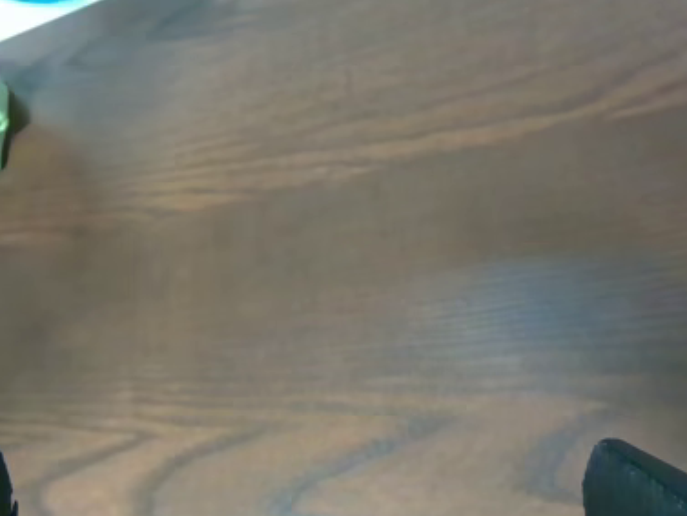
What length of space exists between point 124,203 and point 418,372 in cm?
30.2

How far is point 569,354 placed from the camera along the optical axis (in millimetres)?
322

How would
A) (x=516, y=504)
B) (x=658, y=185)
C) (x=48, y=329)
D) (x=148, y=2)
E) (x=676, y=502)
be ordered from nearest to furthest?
(x=676, y=502) → (x=516, y=504) → (x=658, y=185) → (x=48, y=329) → (x=148, y=2)

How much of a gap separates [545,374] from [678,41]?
0.767ft

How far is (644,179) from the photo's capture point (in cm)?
35.5

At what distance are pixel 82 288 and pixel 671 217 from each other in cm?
41.5

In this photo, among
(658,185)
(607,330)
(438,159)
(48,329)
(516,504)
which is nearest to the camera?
(516,504)

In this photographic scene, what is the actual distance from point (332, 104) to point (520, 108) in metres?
0.14

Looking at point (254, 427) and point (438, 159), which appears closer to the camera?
point (254, 427)

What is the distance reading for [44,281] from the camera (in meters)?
0.49

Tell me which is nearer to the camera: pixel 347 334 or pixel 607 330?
pixel 607 330

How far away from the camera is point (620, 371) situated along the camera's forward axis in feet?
1.02

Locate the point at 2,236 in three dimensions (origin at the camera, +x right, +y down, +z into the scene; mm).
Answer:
(-328, -21, 538)

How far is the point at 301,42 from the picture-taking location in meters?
0.52

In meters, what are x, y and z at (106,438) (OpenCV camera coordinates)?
(-0.163, 0.124, 0.390)

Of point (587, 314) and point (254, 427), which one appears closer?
point (587, 314)

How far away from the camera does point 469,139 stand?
1.345 feet

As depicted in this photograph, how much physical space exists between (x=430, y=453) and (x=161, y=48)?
48.2 cm

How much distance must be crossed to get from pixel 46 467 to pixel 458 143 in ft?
1.20

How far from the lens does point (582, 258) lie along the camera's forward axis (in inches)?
13.56

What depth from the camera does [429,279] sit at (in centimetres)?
36.8

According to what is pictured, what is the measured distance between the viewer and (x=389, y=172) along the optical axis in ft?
1.37

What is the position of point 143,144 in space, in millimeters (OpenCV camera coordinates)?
(-184, -104, 529)
